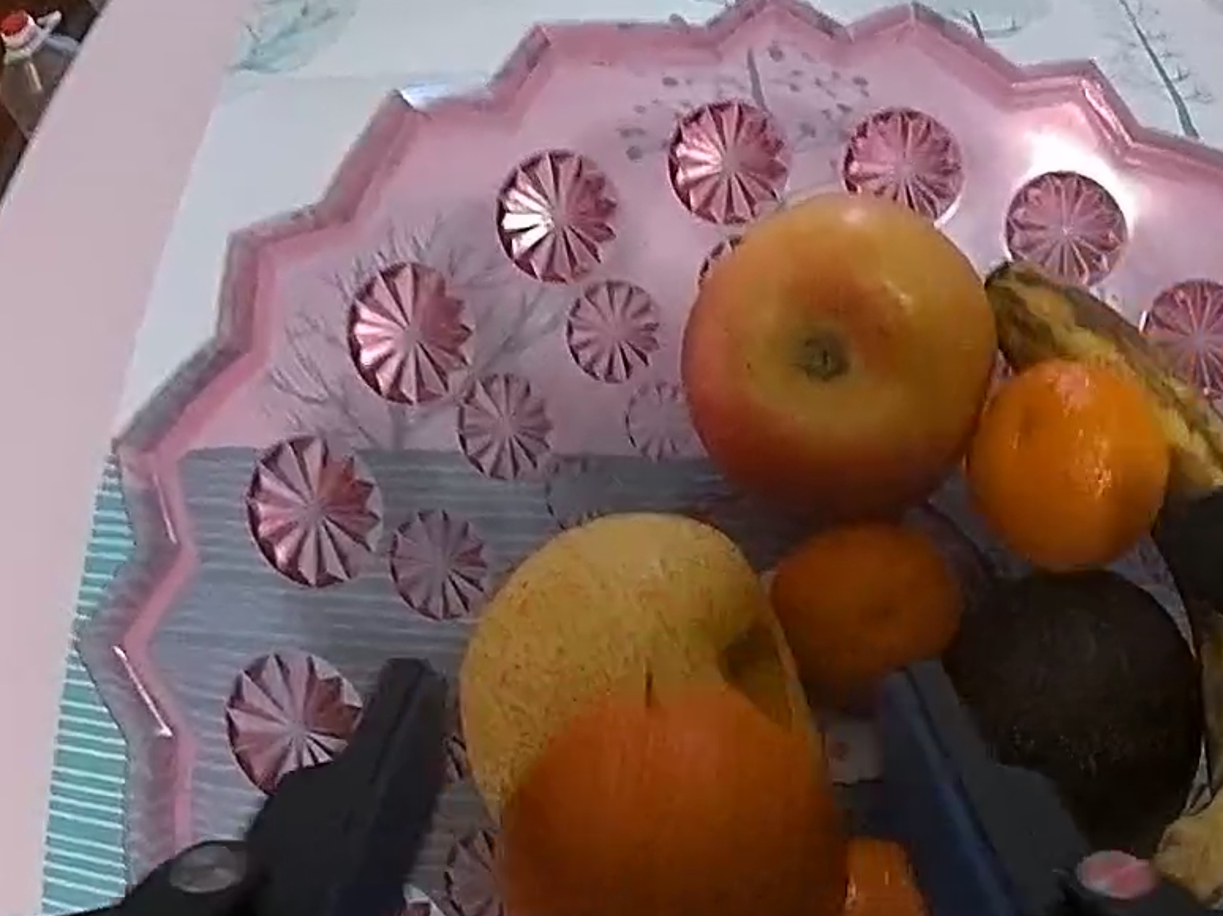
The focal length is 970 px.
1. Direction check: does moving the yellowish fruit at (634,605) to the red apple mean going left or right in the image?
Right
2. Is the red apple less than 2.5 cm wide?
No
3. Looking at this image, is the pink scalloped fruit plate at (432,376) placed to the right or the left of the red apple?
Left
4. In image coordinates, must the yellowish fruit at (634,605) move up or down to reach the red apple?
Up
5. In the frame, which way do you look from the pink scalloped fruit plate at (432,376) to find the yellowish fruit at (634,605): down or up?
Down
